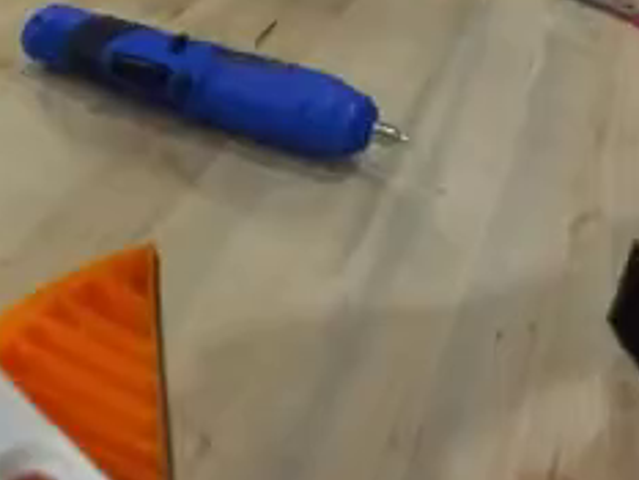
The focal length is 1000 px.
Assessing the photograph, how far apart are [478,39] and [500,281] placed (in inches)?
12.24

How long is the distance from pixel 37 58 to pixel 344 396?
0.28 metres

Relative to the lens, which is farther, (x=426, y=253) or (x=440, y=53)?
(x=440, y=53)

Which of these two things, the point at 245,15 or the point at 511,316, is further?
the point at 245,15

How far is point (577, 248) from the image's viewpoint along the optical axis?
0.56m

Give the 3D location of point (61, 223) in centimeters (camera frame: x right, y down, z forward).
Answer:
(-12.1, -0.8, 45.6)

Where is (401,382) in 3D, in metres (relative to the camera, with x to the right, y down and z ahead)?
(0.033, 0.059, 0.429)

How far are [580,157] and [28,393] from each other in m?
0.54

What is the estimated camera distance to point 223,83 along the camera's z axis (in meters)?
0.54

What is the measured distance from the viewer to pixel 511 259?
529mm

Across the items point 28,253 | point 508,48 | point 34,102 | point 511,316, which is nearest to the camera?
point 28,253

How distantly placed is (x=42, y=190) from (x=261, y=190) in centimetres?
11.6

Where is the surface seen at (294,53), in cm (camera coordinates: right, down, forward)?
(-1.7, -12.4, 66.9)

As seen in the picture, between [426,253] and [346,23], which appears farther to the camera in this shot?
[346,23]

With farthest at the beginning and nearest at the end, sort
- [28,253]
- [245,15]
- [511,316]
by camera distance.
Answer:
[245,15]
[511,316]
[28,253]

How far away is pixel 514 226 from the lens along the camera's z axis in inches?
21.97

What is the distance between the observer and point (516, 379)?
45.1 cm

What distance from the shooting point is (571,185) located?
613mm

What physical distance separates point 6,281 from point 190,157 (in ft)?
0.48

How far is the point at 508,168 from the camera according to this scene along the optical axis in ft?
2.00

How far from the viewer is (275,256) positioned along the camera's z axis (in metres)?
0.48

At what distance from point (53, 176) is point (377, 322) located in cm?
17.3

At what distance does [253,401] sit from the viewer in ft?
1.30
